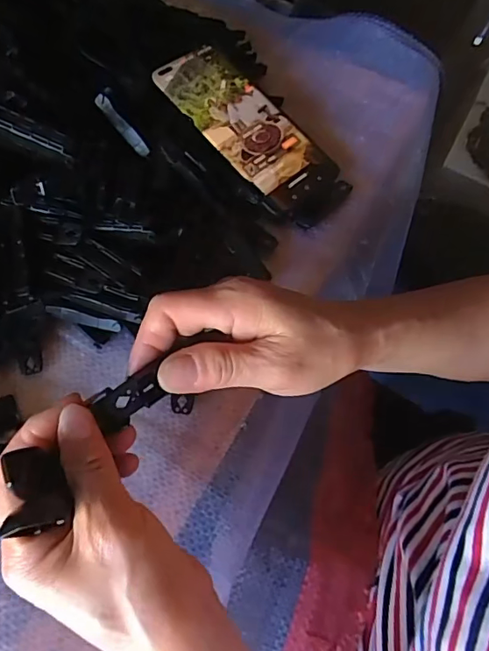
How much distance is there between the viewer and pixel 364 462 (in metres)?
0.438

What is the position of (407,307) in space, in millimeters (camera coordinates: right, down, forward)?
(94, -11, 310)

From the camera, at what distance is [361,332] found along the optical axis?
26.4 cm

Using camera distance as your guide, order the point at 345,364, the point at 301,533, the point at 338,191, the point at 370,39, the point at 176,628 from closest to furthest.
the point at 176,628
the point at 345,364
the point at 301,533
the point at 338,191
the point at 370,39

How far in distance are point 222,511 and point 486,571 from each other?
13.0cm

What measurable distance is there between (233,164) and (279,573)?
0.292 metres

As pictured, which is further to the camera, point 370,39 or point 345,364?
point 370,39

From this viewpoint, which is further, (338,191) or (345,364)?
(338,191)

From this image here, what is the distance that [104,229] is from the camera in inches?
12.42

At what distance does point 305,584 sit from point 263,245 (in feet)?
0.755

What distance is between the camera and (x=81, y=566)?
18.7 cm

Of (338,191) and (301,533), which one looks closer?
(301,533)

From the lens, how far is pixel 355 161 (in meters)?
0.429

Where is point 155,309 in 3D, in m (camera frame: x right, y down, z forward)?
(-0.043, -0.008, 0.233)

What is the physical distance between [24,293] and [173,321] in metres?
0.120

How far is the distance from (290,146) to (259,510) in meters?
0.277

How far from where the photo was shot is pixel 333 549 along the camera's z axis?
1.165 ft

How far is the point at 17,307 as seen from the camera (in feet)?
0.974

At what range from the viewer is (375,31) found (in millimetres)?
508

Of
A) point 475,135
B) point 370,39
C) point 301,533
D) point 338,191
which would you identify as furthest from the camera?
point 475,135

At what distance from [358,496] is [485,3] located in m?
1.029

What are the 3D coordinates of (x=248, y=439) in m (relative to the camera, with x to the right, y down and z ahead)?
(0.000, 0.069, 0.309)

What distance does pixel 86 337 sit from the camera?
1.067 feet
